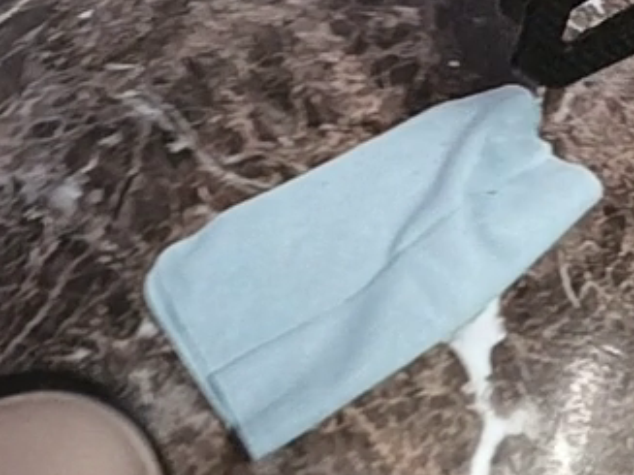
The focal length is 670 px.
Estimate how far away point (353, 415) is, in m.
0.177
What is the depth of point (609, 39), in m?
0.161
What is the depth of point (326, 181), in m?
0.205
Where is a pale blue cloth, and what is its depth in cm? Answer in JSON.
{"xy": [320, 284], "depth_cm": 19.1}
